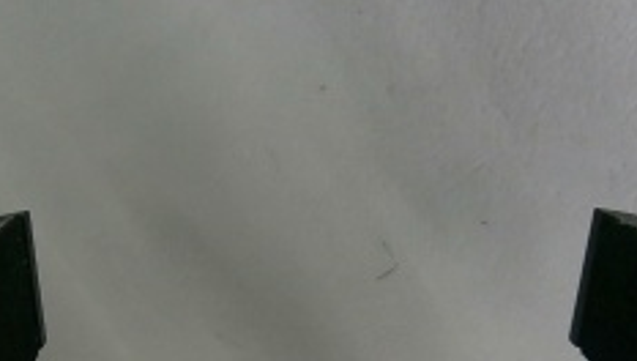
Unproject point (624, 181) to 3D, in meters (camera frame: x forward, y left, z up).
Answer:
(0.130, -0.062, -0.001)

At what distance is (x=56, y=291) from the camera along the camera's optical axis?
12.0 cm

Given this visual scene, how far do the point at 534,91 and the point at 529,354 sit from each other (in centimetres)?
5.7

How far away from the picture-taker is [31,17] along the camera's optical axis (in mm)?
110

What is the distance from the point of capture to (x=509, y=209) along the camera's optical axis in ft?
0.421

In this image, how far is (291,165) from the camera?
12.1 cm

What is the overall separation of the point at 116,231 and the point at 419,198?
0.063m

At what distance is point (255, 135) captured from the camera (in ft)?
0.392

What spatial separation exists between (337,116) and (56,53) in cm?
5.7

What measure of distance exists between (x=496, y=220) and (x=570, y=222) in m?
0.015

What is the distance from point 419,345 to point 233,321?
4.1cm

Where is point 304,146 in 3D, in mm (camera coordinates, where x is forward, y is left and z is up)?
(121, 3, 7)

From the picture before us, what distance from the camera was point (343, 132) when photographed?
0.399 ft

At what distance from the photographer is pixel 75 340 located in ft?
0.400

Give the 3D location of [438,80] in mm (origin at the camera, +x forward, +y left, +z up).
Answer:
(122, -23, 19)

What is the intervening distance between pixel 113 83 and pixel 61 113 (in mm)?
12

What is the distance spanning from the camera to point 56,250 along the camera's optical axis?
0.388 feet

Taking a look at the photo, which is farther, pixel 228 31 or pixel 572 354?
pixel 572 354

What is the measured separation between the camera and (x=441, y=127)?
12.4 centimetres
